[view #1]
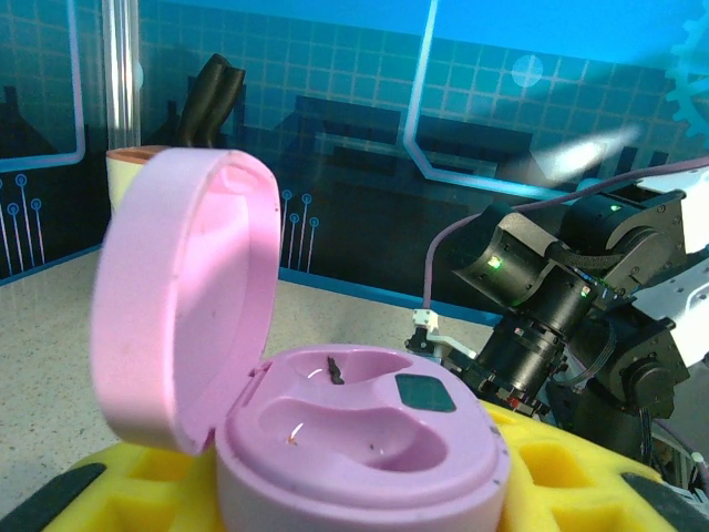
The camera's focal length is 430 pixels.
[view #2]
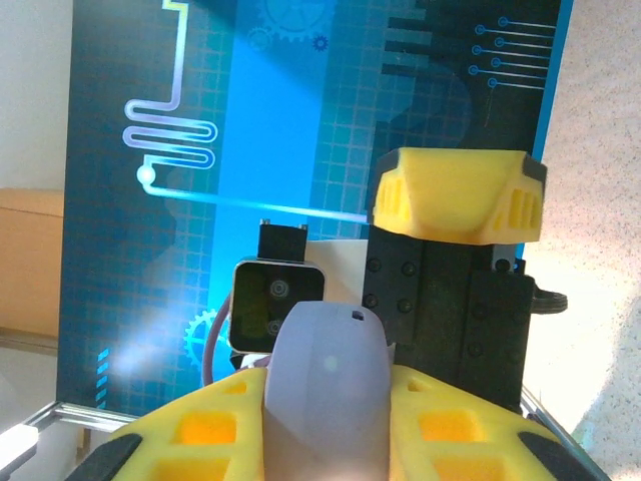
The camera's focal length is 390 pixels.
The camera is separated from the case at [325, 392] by 0.07 m.
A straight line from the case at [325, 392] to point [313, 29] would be 0.82 m long.
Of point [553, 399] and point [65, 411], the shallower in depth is point [553, 399].
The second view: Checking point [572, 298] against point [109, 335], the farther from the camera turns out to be point [109, 335].
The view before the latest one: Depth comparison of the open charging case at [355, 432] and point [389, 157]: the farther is point [389, 157].
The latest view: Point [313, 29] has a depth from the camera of 0.76 m.
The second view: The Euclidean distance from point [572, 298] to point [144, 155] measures 0.81 m.
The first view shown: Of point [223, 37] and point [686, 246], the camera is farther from point [223, 37].
